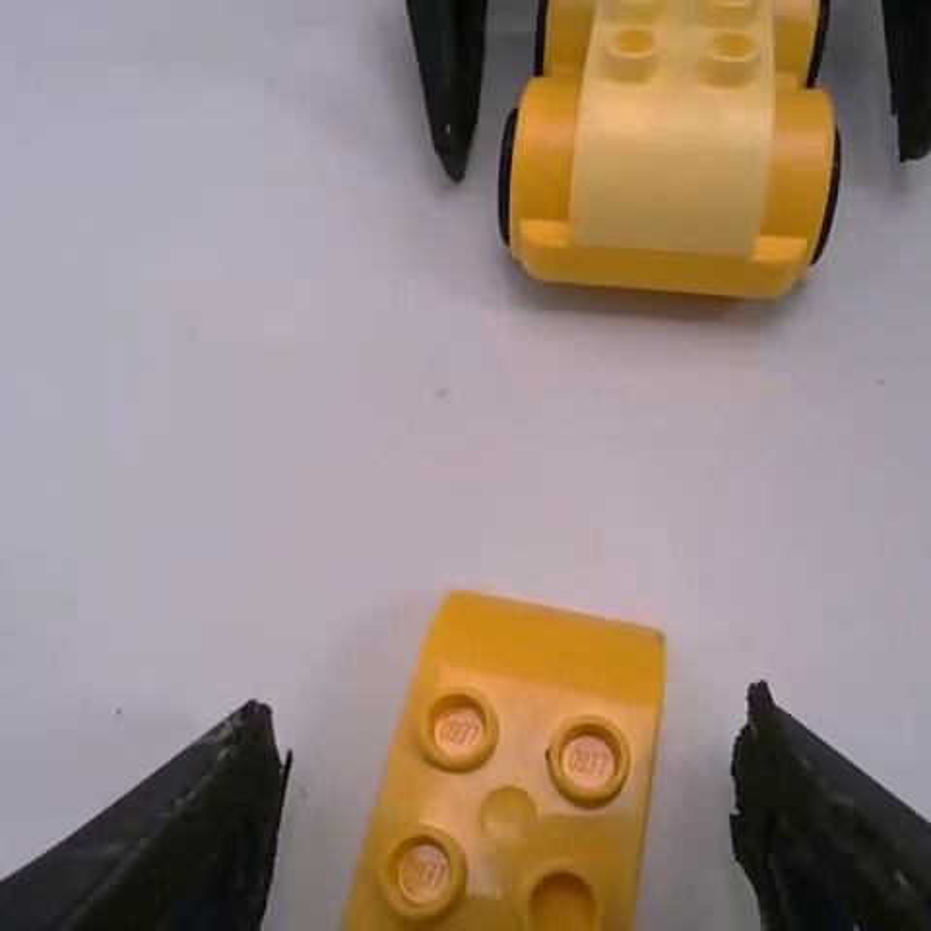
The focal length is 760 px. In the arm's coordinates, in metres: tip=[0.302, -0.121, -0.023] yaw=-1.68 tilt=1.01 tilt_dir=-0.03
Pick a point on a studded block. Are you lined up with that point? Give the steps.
Studded block: pixel (528, 774)
Where the gripper would land if lowered straight down: (501, 747)
Offset right in the picture ≈ 0.004 m
Offset up in the picture ≈ -0.005 m
Picture right, in the arm's axes = (cos(yaw), sin(yaw)) = (cos(-1.68), sin(-1.68)) = (-0.109, -0.994)
Picture up, in the arm's axes = (-sin(yaw), cos(yaw)) = (0.994, -0.109)
Move = offset right × picture right + offset up × picture up = 0.004 × (-0.109, -0.994) + (-0.005) × (0.994, -0.109) = (-0.005, -0.003) m
New position = tip + move = (0.302, -0.121) + (-0.005, -0.003) = (0.297, -0.124) m
Length of the move = √((-0.005)² + (-0.003)²) = 0.006 m
Lined up (within 0.02 m)? 0.006 < 0.02, so yes
